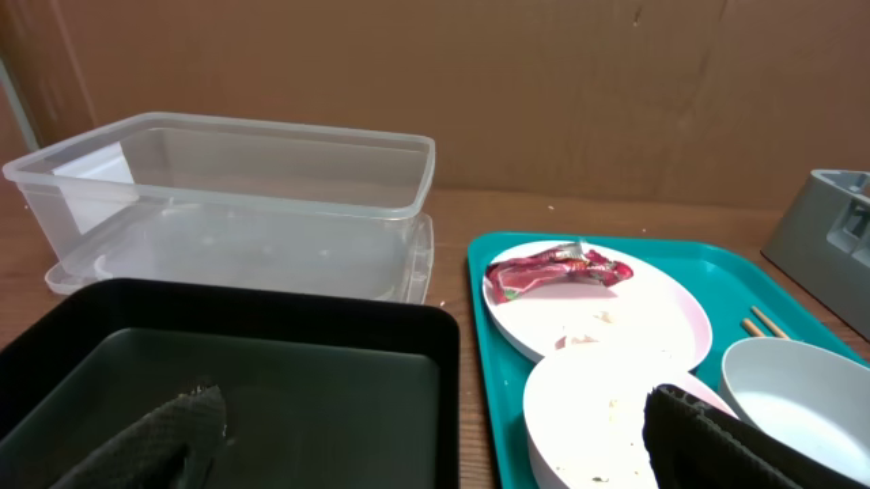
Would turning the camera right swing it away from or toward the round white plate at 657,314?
toward
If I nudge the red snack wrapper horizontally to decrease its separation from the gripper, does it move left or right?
left
